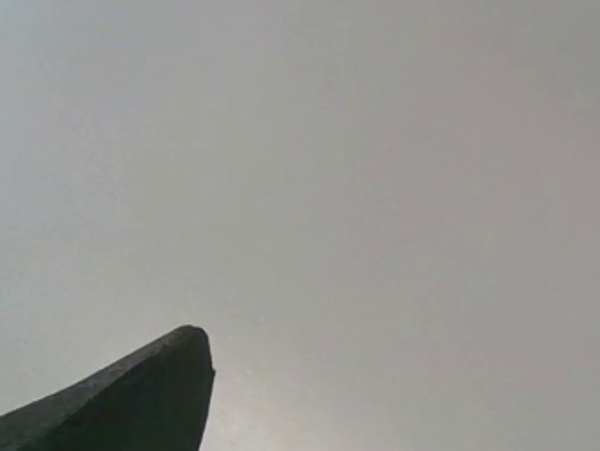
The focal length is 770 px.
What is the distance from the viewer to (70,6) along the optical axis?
1.408 ft

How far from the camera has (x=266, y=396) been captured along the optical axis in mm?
348

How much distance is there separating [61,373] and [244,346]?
0.10 metres

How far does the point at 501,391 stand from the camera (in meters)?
0.30

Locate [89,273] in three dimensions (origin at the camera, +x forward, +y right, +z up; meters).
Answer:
(0.400, -0.100, -0.024)

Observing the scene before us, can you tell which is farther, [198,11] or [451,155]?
[198,11]

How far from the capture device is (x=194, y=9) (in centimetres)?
39.4

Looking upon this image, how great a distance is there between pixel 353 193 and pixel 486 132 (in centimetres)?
6.5

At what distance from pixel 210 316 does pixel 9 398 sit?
12.0cm

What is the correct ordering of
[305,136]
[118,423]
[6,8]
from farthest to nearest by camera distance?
1. [6,8]
2. [305,136]
3. [118,423]

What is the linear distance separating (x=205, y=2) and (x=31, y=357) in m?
0.20

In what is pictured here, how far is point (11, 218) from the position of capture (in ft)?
1.40

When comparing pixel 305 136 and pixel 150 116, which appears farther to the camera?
pixel 150 116

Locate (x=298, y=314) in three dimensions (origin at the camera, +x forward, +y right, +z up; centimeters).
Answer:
(34.6, 0.0, -4.0)

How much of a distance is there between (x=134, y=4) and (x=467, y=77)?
181mm

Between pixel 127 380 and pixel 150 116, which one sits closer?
pixel 127 380

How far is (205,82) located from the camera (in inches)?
15.18

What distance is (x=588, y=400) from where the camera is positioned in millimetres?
285

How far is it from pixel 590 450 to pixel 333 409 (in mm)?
110

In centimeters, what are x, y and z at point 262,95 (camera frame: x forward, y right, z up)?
(37.1, -1.6, 6.1)

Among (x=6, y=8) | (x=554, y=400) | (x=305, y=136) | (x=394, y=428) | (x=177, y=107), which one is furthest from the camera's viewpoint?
(x=6, y=8)

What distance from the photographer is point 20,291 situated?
1.369 ft

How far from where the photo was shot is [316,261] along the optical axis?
0.35 metres
